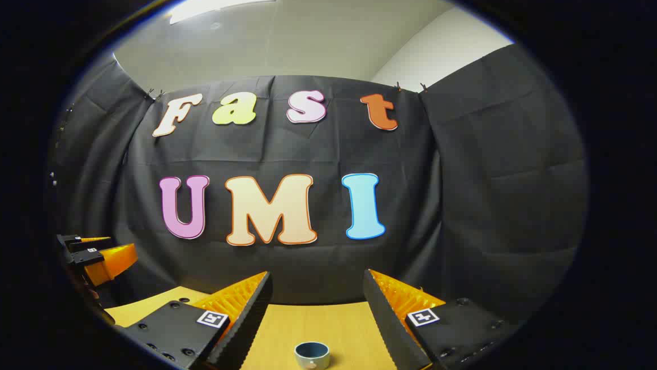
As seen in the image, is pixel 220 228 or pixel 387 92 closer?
pixel 220 228

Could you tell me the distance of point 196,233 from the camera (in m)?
0.596

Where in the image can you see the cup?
(312, 356)

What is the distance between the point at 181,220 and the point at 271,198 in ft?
1.426

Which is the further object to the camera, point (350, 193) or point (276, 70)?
point (276, 70)

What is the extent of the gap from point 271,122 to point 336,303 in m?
1.006

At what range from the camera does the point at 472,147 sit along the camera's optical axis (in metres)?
0.697

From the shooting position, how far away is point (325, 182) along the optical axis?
0.766 meters

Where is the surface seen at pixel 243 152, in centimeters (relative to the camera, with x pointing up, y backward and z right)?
(16.4, -72.8, -36.8)

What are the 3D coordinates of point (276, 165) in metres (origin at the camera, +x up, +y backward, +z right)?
(0.096, -0.747, -0.219)

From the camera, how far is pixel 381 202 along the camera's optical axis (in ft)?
2.553

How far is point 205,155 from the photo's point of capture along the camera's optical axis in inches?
26.53

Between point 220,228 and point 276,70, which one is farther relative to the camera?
point 276,70

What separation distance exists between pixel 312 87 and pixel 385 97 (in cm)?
47.4

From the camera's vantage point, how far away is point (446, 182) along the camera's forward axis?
0.837 metres

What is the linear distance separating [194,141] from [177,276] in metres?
0.733

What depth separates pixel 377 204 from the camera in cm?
77.1

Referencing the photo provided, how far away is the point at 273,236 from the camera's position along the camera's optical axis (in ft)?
2.176
